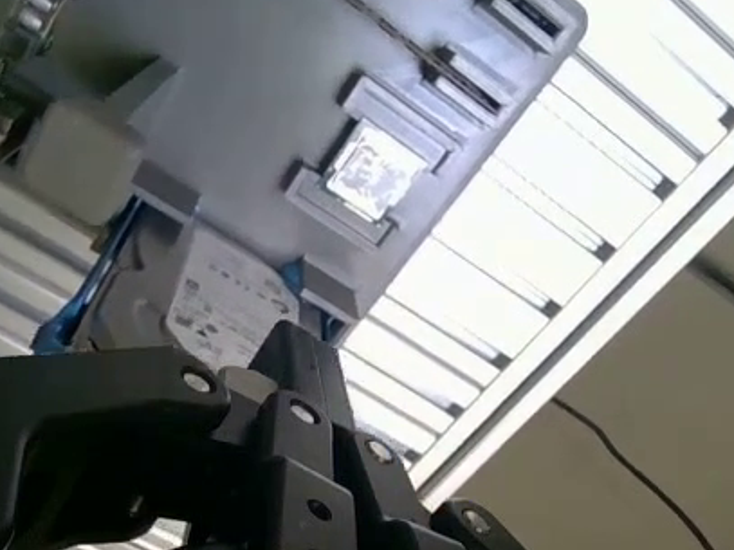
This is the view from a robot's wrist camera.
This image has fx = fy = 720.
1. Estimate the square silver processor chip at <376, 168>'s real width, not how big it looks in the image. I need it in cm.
~3.6 cm
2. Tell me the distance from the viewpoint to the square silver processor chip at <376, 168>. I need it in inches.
~12.9 in
